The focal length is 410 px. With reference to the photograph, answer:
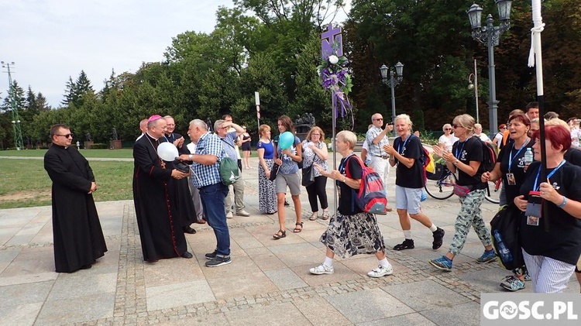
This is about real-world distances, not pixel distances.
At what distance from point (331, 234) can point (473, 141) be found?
1967mm

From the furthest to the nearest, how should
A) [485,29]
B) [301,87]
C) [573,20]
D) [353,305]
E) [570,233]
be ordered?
[301,87], [573,20], [485,29], [353,305], [570,233]

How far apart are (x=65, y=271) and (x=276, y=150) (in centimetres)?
366

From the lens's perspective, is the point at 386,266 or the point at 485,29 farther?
the point at 485,29

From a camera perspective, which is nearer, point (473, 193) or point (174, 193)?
point (473, 193)

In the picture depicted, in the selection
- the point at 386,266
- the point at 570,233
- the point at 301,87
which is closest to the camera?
the point at 570,233

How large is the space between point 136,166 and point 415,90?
36.9 m

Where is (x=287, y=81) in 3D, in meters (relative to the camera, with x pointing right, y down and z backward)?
(-0.35, -8.25, -41.59)

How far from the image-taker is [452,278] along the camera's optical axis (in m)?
4.62

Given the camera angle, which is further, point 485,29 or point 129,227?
point 485,29

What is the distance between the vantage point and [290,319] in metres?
3.71

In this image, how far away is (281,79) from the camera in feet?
128

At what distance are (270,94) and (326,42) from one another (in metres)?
31.4

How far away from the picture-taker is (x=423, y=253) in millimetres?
5578

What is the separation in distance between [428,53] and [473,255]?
34.3 metres

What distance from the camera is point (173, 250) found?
18.8 feet

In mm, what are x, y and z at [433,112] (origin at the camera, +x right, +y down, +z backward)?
(13421, -4728, -38500)

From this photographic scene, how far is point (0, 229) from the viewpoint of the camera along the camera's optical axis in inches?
319

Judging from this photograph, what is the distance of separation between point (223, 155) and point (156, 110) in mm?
45463

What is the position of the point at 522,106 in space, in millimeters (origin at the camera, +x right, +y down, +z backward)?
(19594, -4776, -34625)

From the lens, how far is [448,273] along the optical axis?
4.77m

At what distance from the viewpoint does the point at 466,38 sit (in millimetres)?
34781

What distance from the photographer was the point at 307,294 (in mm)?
4277
